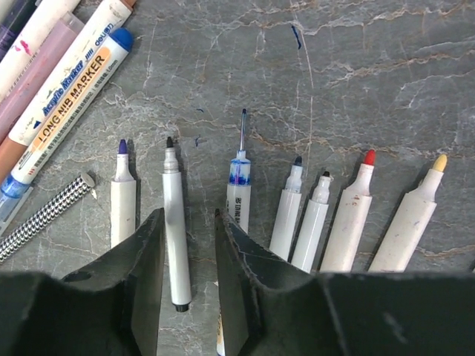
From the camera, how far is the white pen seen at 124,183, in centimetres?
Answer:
approx. 15.8 cm
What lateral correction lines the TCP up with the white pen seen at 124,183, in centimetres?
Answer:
left 3.2 cm
